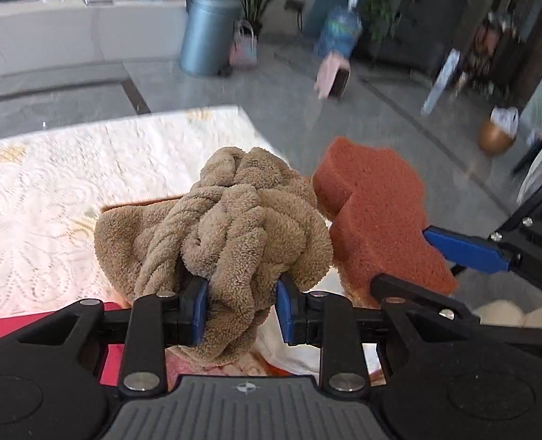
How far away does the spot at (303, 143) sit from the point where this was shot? 4.6 ft
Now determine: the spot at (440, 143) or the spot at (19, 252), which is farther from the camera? the spot at (440, 143)
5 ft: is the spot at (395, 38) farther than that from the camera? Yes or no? yes
